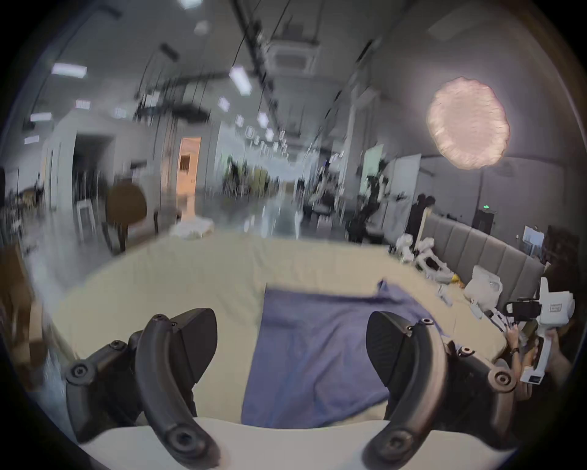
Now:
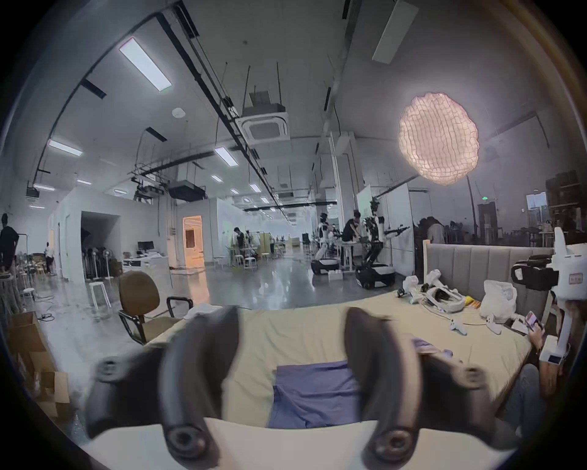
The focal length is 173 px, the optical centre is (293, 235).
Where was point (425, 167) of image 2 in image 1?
[447, 143]
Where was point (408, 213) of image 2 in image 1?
[413, 184]
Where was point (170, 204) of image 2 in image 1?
[170, 124]
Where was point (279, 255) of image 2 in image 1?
[271, 195]
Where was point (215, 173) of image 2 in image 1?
[223, 97]
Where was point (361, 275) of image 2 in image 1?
[351, 229]
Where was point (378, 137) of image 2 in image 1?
[403, 106]
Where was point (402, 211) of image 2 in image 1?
[407, 180]
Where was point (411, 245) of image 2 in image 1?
[406, 216]
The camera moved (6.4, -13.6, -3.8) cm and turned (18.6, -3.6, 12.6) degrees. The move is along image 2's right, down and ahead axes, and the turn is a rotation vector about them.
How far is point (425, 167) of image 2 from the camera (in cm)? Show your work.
Same point in image 1: (447, 143)
Lens distortion: too large to triangulate
Estimated depth: about 126.0 cm
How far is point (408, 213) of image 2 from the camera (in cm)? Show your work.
Same point in image 1: (413, 184)
Lens distortion: too large to triangulate
Estimated depth: about 261.2 cm
